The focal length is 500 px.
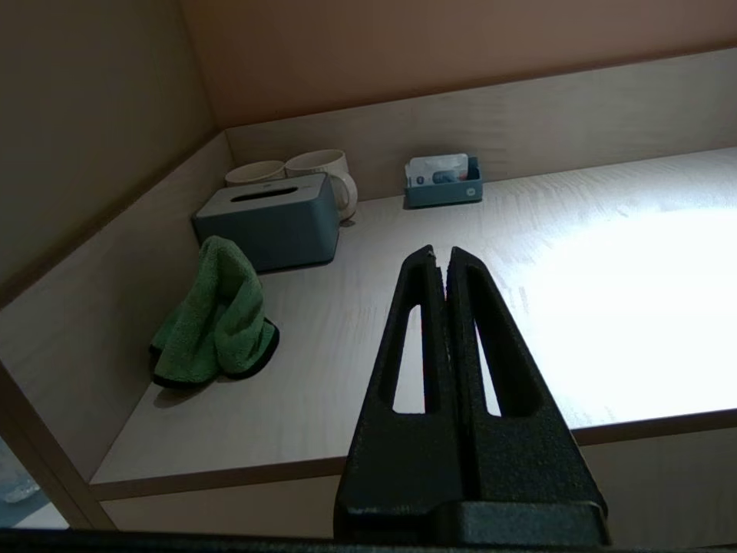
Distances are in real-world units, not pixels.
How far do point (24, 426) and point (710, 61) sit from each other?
91.4 centimetres

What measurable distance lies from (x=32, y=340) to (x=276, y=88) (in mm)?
522

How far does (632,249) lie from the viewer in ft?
1.787

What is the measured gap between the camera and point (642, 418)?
0.346 meters

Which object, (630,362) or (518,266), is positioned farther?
(518,266)

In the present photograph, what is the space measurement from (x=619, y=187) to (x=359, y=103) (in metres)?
0.403

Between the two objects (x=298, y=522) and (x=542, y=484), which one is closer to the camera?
(x=542, y=484)

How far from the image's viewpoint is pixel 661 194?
650 mm

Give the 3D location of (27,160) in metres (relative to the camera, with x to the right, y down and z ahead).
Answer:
(-0.264, -0.090, 0.399)

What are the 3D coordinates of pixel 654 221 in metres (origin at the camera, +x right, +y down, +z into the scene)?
(0.352, -0.068, 0.591)

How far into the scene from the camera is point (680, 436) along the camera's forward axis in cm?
34.7

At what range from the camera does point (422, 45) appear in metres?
0.720

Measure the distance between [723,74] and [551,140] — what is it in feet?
0.852

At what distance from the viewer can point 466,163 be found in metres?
0.731

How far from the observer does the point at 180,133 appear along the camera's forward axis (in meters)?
0.660

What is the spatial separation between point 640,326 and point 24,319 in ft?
1.602

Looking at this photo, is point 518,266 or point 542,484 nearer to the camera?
point 542,484

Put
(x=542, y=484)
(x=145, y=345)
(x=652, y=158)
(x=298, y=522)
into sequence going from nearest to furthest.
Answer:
(x=542, y=484)
(x=298, y=522)
(x=145, y=345)
(x=652, y=158)

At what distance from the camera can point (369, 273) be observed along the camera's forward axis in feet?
1.985

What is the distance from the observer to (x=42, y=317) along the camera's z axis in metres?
0.373

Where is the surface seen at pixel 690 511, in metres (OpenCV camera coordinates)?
(0.261, 0.191, 0.383)

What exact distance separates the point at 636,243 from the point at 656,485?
0.285 metres

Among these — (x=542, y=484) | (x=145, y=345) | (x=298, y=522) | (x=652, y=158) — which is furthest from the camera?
(x=652, y=158)
